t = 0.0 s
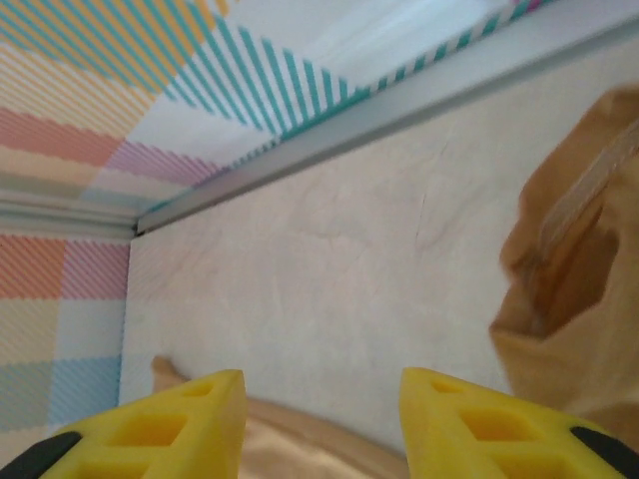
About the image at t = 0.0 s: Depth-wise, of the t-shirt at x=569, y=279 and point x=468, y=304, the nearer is the t-shirt at x=569, y=279.
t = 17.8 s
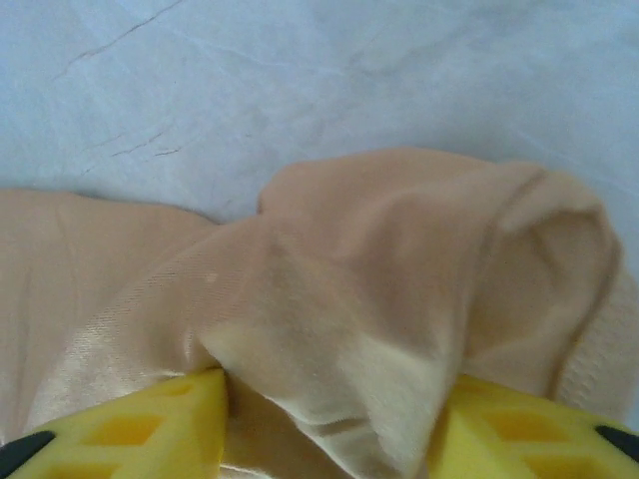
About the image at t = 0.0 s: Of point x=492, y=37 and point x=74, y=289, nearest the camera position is point x=492, y=37.
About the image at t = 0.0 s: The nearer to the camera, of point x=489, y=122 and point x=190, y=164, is point x=489, y=122.
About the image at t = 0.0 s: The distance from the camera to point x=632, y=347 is 10.6 cm.
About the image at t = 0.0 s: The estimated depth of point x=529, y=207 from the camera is 13.3 cm.
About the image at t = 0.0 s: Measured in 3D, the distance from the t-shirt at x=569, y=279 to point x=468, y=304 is 3.6 cm.
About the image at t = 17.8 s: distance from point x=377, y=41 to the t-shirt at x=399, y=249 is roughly 4.8 cm
